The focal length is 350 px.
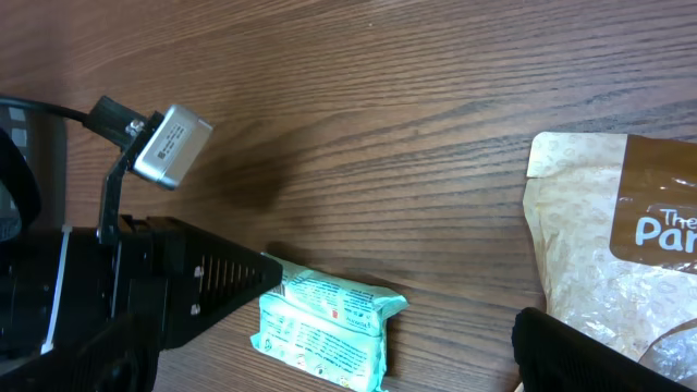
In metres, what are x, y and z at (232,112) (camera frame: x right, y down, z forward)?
(-0.105, -0.076, 0.327)

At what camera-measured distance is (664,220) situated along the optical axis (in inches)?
6.18

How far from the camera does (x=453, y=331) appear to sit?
23.5cm

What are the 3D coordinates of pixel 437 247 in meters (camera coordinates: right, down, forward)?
(0.062, 0.036, 0.240)

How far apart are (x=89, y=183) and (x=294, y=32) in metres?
0.333

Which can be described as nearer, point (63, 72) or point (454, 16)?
point (454, 16)

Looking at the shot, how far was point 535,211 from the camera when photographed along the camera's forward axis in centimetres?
19.5

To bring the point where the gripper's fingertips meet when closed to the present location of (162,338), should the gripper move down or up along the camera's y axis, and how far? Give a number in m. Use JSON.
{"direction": "down", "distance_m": 0.038}

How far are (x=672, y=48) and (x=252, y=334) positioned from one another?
0.351 meters

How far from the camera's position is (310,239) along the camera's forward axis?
28.7cm

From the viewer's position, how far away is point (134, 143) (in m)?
0.177

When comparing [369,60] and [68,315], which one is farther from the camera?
[369,60]

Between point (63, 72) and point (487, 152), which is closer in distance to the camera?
point (487, 152)

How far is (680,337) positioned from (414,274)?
136 millimetres

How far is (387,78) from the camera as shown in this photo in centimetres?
25.8

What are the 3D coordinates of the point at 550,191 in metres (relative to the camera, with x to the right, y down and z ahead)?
(0.111, -0.002, 0.190)

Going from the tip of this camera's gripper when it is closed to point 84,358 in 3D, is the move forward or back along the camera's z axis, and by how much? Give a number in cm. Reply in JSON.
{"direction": "back", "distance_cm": 2.7}

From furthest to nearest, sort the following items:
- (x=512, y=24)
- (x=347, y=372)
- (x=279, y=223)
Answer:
1. (x=279, y=223)
2. (x=347, y=372)
3. (x=512, y=24)

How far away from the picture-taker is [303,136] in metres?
0.291

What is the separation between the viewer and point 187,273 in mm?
187

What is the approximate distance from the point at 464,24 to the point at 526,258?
15.7cm

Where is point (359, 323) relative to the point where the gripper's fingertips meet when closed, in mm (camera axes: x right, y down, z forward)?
(10, 52, 141)

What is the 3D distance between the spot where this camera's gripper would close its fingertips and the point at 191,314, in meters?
0.132

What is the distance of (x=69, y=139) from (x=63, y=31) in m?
0.150

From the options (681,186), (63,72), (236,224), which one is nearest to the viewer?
(681,186)

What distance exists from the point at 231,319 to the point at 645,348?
297 millimetres

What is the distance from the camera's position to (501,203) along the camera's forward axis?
222 millimetres
